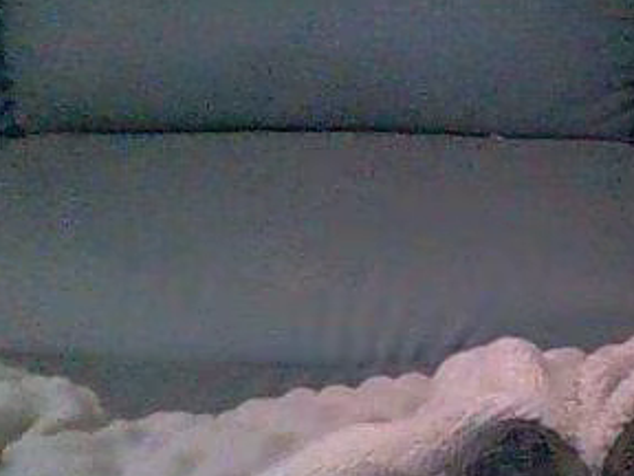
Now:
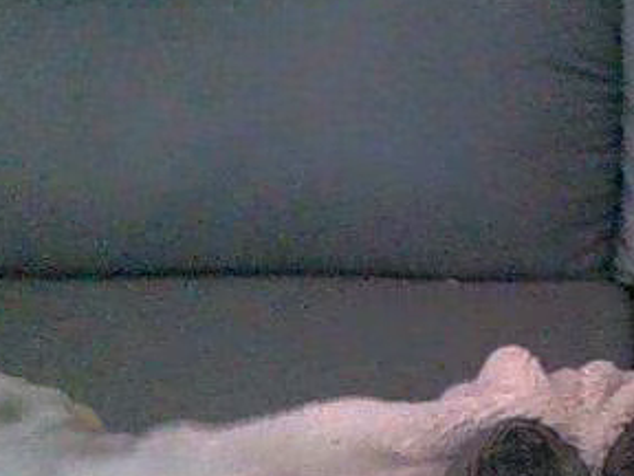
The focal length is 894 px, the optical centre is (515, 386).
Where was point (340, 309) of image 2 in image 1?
[393, 155]
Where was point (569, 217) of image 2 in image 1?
[598, 82]
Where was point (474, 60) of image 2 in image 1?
out of view
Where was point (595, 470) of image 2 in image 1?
on the gripper
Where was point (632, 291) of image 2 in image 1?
out of view
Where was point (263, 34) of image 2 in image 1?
out of view
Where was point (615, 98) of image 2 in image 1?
out of view
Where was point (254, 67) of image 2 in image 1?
out of view
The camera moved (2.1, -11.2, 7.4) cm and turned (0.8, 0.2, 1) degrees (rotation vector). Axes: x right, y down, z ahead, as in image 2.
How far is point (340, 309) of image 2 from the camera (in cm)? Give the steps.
In image 1: (393, 155)
Lens distortion: small
With the camera's turn undone = (393, 155) rotated by (-0.8, -0.2, -1) degrees = (386, 170)
Parallax in y = 170 − 309 = -139 px
Pixels from centre = 170 − 386 = -216 px
Depth = (focal length × move down − pixels from centre × move ahead) / parallax = (894 × (-11.2) − (-216) × 7.4) / (-139) = (-10012.8 − (-1598.4)) / (-139) = -8414.4 / (-139) = 60.5 cm
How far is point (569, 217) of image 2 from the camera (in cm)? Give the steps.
In image 1: (598, 82)
Lens distortion: small
With the camera's turn undone = (598, 82) rotated by (-0.8, -0.2, -1) degrees = (589, 95)
Parallax in y = 95 − 217 = -122 px
Pixels from centre = 95 − 386 = -291 px
Depth = (focal length × move down − pixels from centre × move ahead) / parallax = (894 × (-11.2) − (-291) × 7.4) / (-122) = (-10012.8 − (-2153.4)) / (-122) = -7859.4 / (-122) = 64.4 cm
